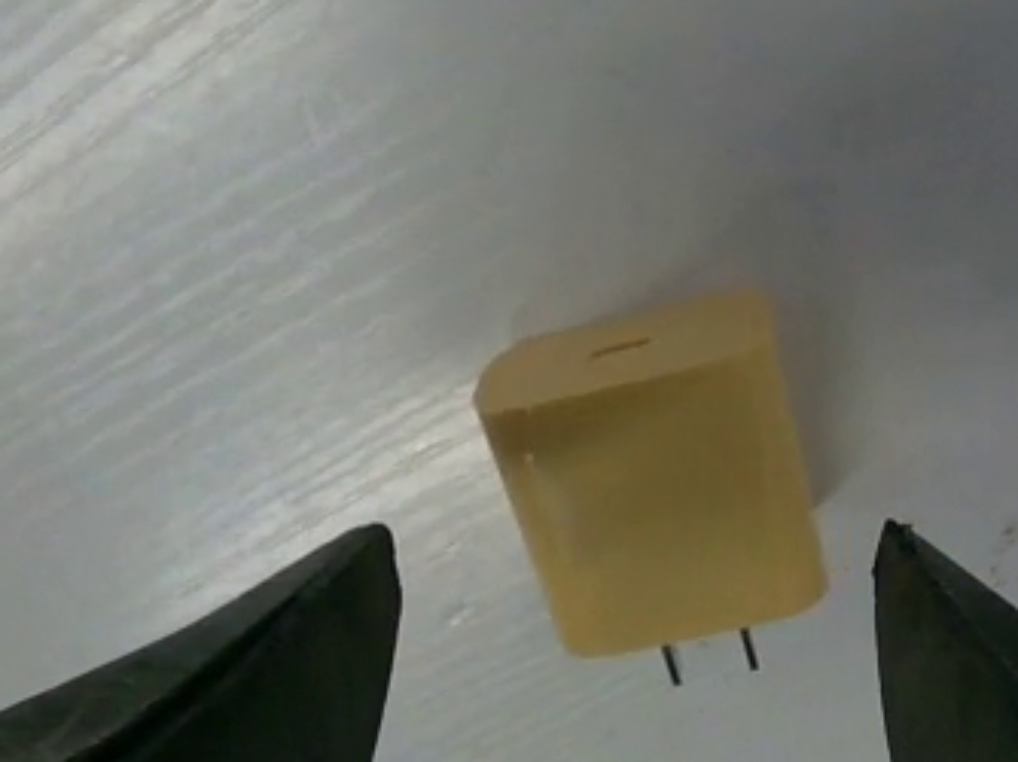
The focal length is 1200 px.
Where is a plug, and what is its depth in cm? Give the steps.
Pixel: (650, 473)
Edge pixels: (614, 318), (699, 639)
Size in pixels = √((699 − 614)² + (639 − 318)²) = 332 px
True size ≈ 4.8 cm
Distance from the camera = focal length × true size ÷ size in pixels = 1200 × 4.8 ÷ 332 = 17.3 cm
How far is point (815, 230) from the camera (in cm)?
17.7
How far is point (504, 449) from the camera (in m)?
0.163
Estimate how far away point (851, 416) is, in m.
0.188
